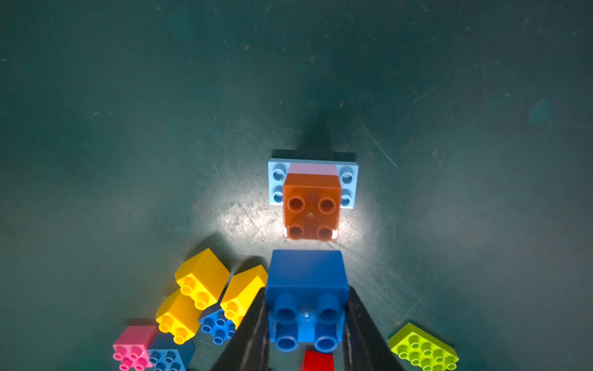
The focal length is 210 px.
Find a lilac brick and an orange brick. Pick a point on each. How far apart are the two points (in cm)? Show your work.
Lilac brick: pixel (313, 167), depth: about 13.8 cm
Orange brick: pixel (312, 206), depth: about 11.2 cm
Gap in the image plane: about 2.1 cm
Depth gap = 13.8 - 11.2 = 2.6 cm
Total distance = sqrt(gap in the image plane^2 + depth gap^2) = sqrt(2.1^2 + 2.6^2) = 3.3 cm
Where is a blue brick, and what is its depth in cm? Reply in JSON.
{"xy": [306, 272], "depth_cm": 8.2}
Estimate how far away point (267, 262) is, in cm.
18.6
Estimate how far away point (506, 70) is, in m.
0.129
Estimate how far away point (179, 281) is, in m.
0.163
